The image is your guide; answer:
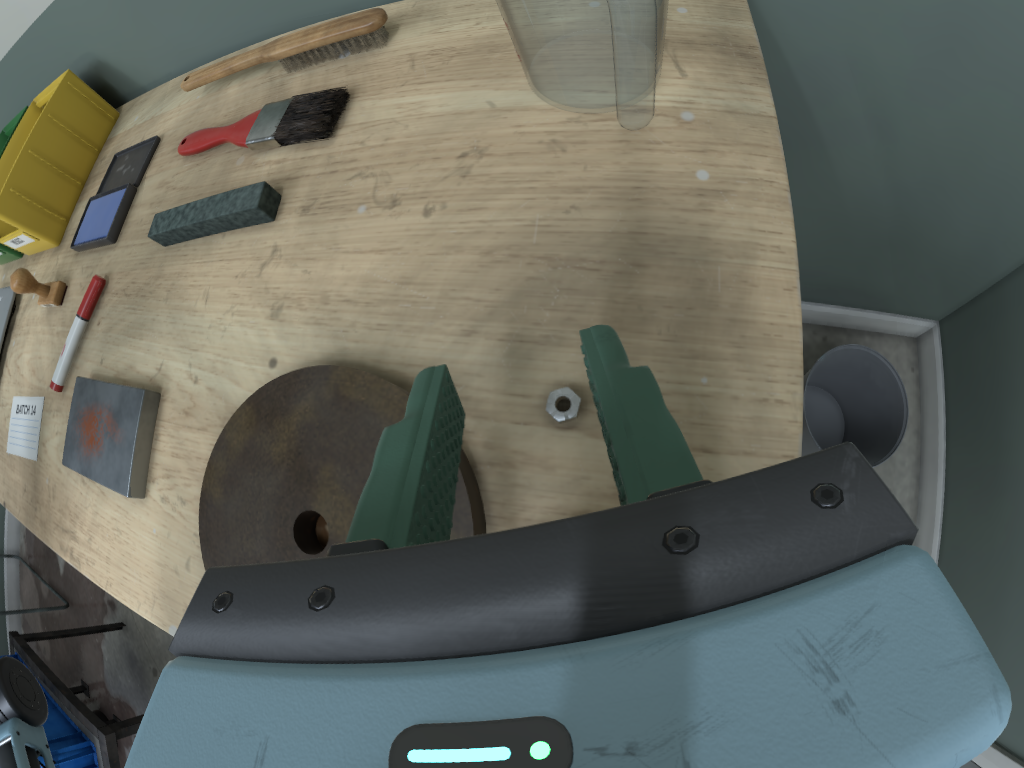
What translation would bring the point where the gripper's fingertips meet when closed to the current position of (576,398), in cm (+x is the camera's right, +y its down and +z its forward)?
(3.1, 1.1, 10.3)

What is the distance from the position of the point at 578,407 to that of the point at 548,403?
0.053ft

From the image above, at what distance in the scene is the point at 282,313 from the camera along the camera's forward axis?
1.056ft

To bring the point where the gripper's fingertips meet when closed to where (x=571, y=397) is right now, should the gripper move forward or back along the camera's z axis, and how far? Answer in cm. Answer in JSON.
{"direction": "forward", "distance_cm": 10.4}

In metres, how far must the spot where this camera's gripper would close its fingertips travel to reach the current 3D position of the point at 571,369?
0.120

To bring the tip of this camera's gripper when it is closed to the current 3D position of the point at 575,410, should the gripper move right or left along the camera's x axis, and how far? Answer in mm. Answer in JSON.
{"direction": "right", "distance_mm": 31}

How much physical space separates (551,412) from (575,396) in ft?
0.050

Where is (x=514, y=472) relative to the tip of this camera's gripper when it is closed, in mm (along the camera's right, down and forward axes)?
(-1, 51, 110)

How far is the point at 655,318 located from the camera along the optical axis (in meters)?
0.264

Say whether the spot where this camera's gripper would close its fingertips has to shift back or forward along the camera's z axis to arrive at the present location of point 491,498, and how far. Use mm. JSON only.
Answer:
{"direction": "forward", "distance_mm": 110}

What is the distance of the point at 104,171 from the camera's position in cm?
46.5

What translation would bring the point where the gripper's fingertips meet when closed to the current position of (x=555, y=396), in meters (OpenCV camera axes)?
(0.021, 0.010, 0.106)

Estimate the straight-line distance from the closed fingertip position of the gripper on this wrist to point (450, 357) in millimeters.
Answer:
139

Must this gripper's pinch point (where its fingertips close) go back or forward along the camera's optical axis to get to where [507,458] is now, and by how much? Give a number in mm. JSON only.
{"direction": "forward", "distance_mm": 113}

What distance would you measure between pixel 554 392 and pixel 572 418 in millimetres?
17

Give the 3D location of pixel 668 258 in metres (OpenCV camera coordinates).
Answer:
(0.091, -0.073, 0.270)

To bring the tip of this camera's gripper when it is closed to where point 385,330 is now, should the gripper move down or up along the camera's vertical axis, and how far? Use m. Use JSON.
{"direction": "up", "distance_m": 0.030}

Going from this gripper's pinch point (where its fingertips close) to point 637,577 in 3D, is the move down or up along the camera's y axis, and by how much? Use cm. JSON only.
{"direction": "down", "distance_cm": 2.6}

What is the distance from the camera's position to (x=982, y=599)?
0.586m

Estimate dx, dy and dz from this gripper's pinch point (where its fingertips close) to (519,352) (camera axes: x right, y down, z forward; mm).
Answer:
(2, -15, 124)
